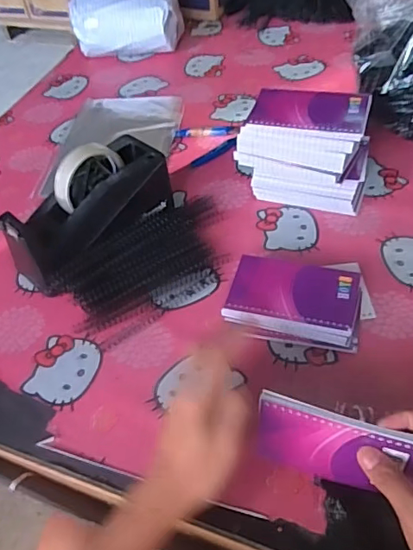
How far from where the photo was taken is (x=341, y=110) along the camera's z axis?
0.60 m

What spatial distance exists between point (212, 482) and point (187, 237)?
32.9 centimetres

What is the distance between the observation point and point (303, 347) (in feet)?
1.70

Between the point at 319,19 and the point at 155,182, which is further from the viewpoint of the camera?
the point at 319,19

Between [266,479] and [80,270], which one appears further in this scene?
[80,270]

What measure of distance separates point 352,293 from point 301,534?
0.24 metres

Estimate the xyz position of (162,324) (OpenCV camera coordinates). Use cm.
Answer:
(-4.9, 5.4, 55.8)

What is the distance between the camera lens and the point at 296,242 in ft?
2.04

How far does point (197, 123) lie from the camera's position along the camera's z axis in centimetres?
81.6

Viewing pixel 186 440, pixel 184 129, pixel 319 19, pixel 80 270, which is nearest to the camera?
pixel 186 440

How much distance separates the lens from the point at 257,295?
536 mm

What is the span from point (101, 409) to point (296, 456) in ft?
0.64

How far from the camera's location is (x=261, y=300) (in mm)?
530

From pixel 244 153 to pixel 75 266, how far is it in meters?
0.25

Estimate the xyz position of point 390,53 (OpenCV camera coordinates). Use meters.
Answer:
(0.241, -0.291, 0.681)

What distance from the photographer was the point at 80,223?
571 mm

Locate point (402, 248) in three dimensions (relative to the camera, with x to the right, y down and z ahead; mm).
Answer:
(231, -31, 601)

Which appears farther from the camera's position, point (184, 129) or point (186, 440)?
point (184, 129)

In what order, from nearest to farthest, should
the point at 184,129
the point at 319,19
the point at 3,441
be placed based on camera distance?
1. the point at 3,441
2. the point at 184,129
3. the point at 319,19

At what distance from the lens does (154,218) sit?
25.03 inches

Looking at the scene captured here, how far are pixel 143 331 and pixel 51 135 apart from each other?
436mm

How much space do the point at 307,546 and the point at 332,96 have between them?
19.29 inches

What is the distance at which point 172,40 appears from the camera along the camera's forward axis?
960 millimetres
